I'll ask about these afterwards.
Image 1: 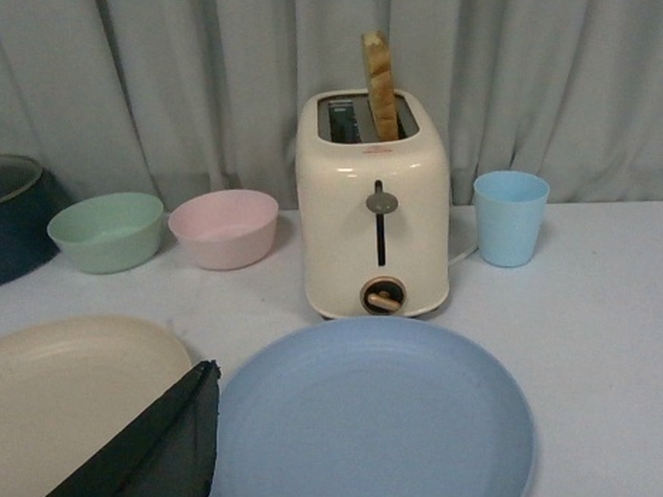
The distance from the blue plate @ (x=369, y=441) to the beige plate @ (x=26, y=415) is 26.6 cm.
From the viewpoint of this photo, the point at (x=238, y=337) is 52.0 cm away.
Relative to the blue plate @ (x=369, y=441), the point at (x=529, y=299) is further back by 13.3 cm.
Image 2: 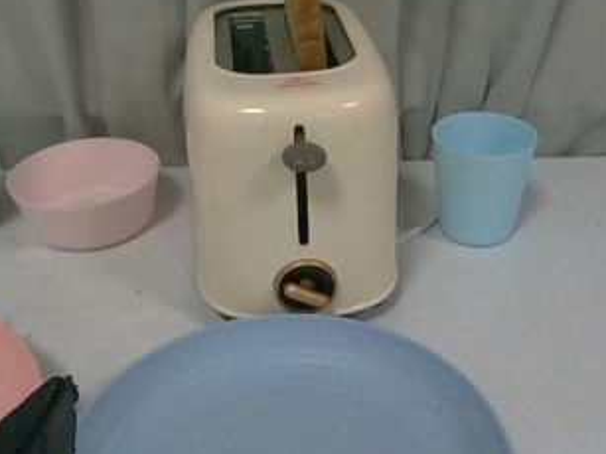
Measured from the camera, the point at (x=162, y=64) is 63.6 cm away.
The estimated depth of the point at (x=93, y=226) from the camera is 58.6 cm.
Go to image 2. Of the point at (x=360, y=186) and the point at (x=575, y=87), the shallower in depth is the point at (x=360, y=186).
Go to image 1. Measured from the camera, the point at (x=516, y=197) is 59.0 cm away.
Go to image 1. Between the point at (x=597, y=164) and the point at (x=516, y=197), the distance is 14.4 cm.
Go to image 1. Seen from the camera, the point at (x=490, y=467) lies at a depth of 37.1 cm.
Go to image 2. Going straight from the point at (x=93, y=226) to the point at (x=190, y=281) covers 8.6 cm.
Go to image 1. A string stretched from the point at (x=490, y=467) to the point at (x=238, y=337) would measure 25.0 cm.
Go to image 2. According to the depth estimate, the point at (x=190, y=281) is 56.8 cm from the camera.
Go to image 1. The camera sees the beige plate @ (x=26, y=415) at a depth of 45.5 cm.
